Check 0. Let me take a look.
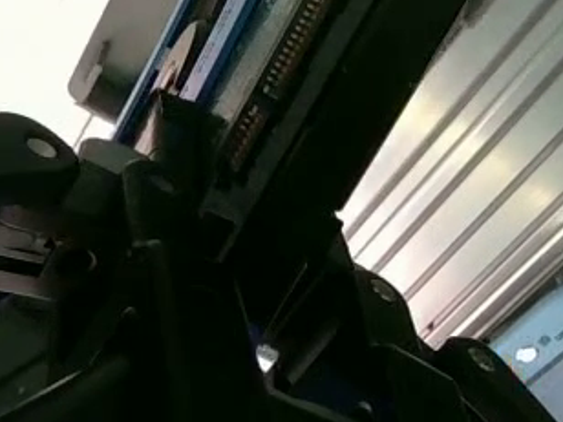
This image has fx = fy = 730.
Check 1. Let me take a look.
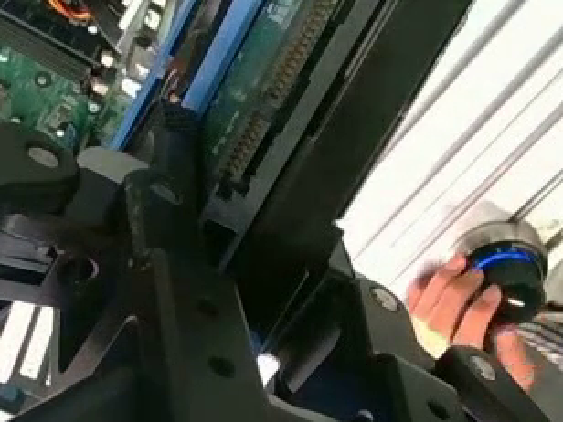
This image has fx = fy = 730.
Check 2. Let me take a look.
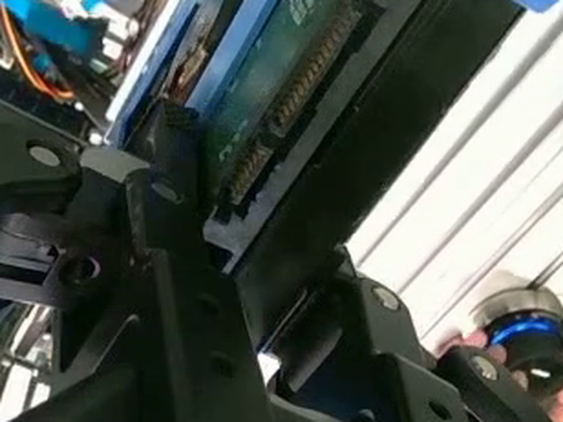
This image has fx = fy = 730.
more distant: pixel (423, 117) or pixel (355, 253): Pixel (355, 253)
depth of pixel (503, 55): 45 centimeters
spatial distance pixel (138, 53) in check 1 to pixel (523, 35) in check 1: 26 centimeters
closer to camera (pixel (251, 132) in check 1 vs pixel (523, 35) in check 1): Pixel (251, 132) in check 1
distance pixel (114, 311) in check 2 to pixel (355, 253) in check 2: 42 centimeters
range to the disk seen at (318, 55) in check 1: 12 centimeters
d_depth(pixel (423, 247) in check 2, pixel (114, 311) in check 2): 42 centimeters
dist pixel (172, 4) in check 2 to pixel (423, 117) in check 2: 18 centimeters
